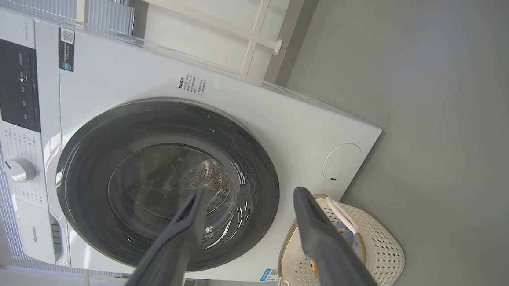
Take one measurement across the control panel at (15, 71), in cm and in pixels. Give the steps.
Real size ≈ 14.7 cm
Opposite edges: (13, 42), (19, 125)
Size in the image = √((19 - 13)² + (125 - 42)²) = 83 px
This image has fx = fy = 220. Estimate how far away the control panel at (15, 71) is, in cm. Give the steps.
Distance from the camera = focal length · real size / size in the image = 220 · 14.7 / 83 = 39.0 cm
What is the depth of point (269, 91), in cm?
43.8
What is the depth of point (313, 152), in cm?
51.9
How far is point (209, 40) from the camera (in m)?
1.12
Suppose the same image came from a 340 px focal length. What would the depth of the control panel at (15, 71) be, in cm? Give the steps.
Distance from the camera = focal length · real size / size in the image = 340 · 14.7 / 83 = 60.2 cm
